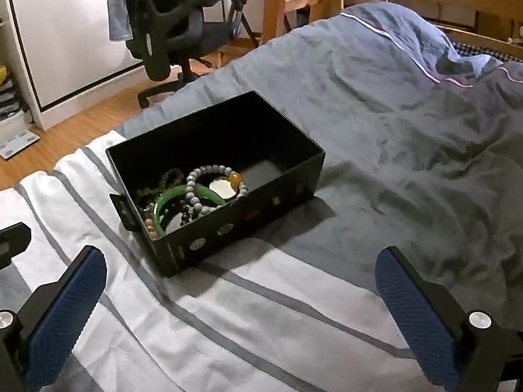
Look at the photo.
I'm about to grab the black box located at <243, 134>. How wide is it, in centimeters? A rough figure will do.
13cm
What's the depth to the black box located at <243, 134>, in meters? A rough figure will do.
0.38m
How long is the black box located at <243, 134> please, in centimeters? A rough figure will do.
19cm
